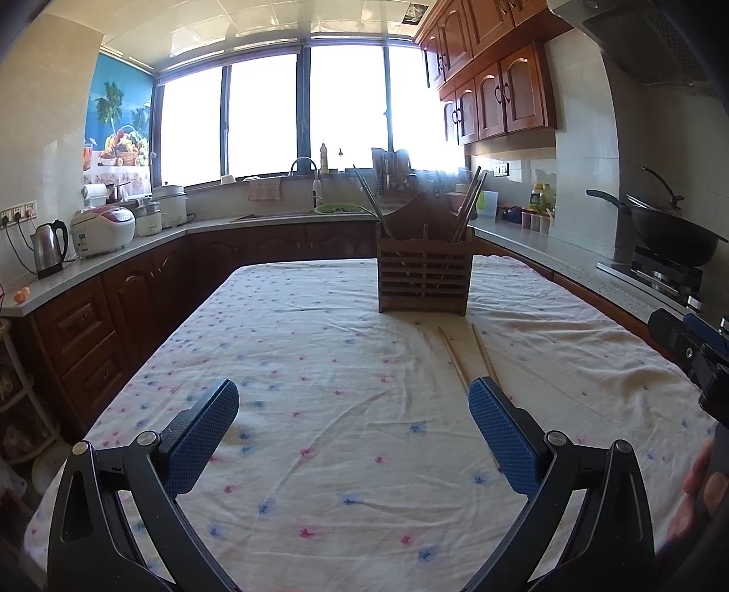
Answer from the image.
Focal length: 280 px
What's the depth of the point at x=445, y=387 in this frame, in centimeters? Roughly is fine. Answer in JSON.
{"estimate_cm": 26}
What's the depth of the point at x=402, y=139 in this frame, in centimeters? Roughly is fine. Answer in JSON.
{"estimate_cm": 192}
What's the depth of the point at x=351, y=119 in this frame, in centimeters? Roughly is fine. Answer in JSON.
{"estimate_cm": 185}
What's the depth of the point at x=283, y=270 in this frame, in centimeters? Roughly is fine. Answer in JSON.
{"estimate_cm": 67}
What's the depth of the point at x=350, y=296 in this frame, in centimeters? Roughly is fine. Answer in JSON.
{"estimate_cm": 50}
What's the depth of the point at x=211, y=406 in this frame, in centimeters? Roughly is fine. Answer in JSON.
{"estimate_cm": 8}
